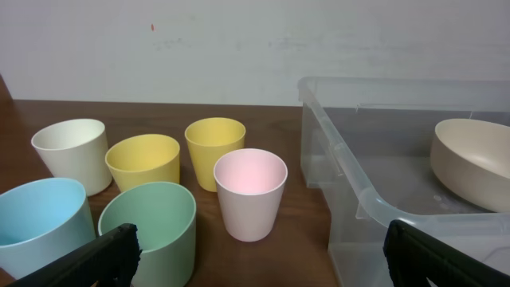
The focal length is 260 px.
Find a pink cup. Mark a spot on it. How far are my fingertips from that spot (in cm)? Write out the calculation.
Where the fingertips would meet: at (253, 235), depth ≈ 9.5 cm
Pink cup: at (250, 168), depth ≈ 30.4 cm
Ahead = object depth − fingertip depth = 30.4 − 9.5 = 20.9 cm
Right of the fingertips ≈ -0.6 cm
Down from the fingertips ≈ -0.5 cm
Distance = √(ahead² + right² + down²) = √(20.9² + (-0.6)² + (-0.5)²) = 20.9 cm
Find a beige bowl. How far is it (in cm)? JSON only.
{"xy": [480, 172], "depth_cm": 29.7}
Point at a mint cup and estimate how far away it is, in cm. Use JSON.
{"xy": [156, 206], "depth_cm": 25.3}
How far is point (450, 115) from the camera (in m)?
0.393
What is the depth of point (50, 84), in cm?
57.7
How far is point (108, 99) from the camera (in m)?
0.595
